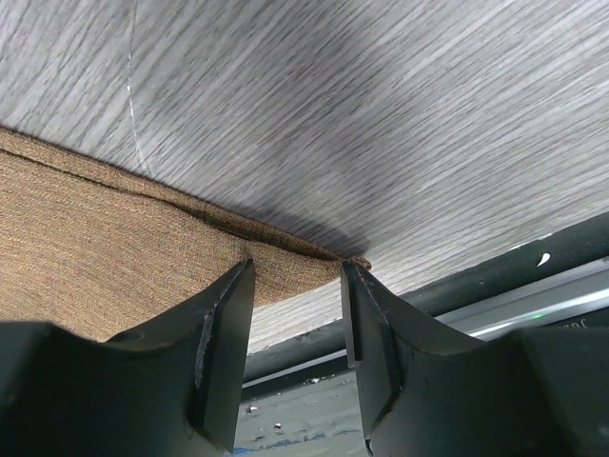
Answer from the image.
what is distance of point (199, 67) to the camera
In metres, please. -> Its depth is about 0.112 m.
From the camera, how far is point (362, 218), in metres? -> 0.143 m or so.
what is distance of point (9, 92) to the camera
In metres, please. -> 0.125 m from the camera.
If you measured from the camera, how much farther would point (180, 89) be than point (578, 36), in metres? -> About 0.021 m.
